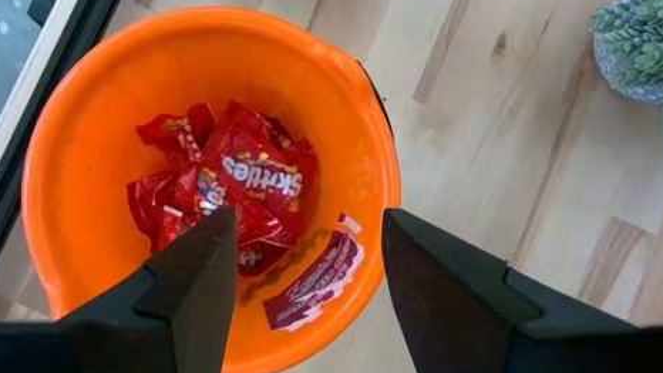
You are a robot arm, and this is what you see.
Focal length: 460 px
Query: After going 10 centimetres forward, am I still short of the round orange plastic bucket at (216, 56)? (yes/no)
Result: yes
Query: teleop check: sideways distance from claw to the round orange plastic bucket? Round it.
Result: 4 centimetres to the left
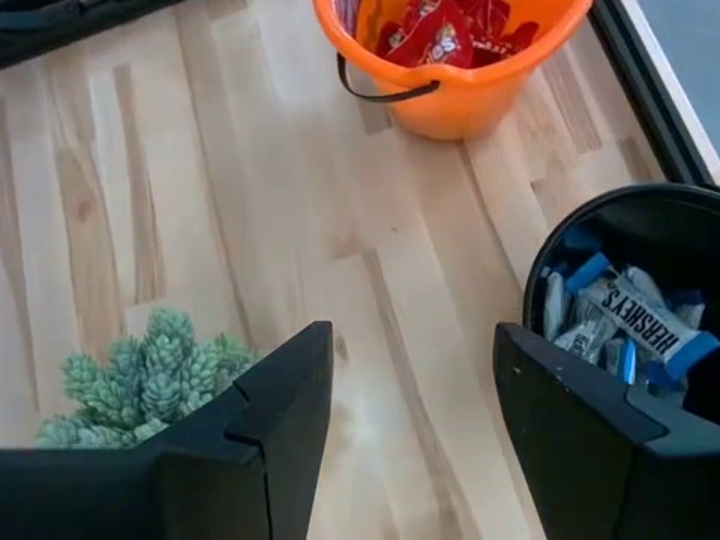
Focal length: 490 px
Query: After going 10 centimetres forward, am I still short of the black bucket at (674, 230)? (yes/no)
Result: yes
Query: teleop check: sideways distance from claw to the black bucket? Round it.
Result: 16 centimetres to the right
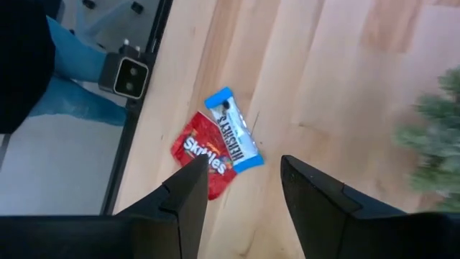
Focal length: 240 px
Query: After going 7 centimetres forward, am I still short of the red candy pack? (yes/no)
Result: yes
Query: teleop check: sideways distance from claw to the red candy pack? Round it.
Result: 4 centimetres to the left
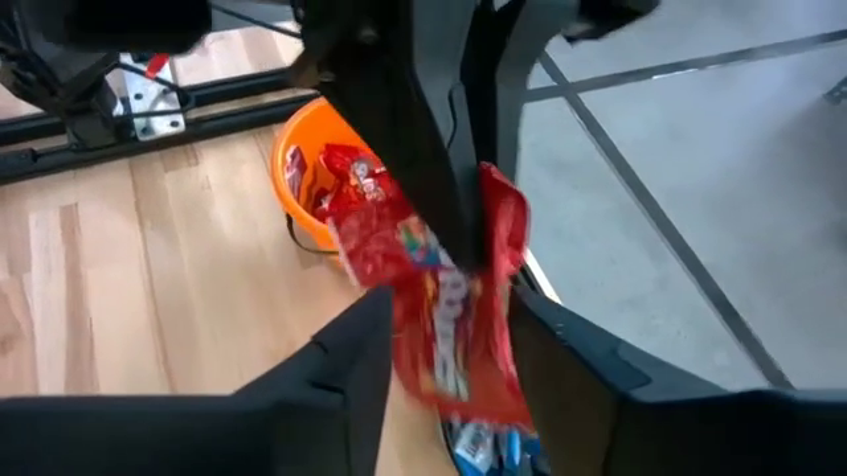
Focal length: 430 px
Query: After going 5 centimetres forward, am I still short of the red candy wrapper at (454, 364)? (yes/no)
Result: no
